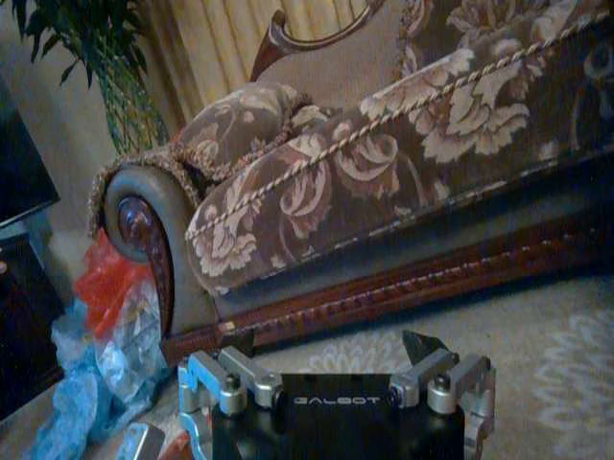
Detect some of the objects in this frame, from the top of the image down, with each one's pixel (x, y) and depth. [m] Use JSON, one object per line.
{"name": "green bamboo plant", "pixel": [102, 35], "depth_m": 1.722}
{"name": "beige curtain", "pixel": [198, 52], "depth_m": 2.285}
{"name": "floral cushion", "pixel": [517, 102], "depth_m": 0.559}
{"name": "brown floral sofa", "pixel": [419, 151], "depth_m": 0.624}
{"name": "black television", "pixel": [27, 188], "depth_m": 1.826}
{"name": "red plastic bag", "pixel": [107, 277], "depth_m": 1.157}
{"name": "black cabinet", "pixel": [29, 303], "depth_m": 1.869}

